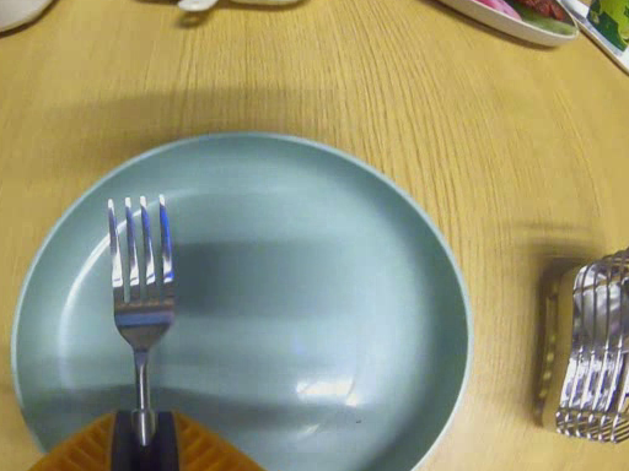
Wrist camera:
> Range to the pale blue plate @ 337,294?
18.7 cm
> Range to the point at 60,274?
16.1 cm
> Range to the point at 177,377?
16.6 cm
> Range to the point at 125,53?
24.4 cm
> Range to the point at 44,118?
22.0 cm
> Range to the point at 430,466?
16.5 cm
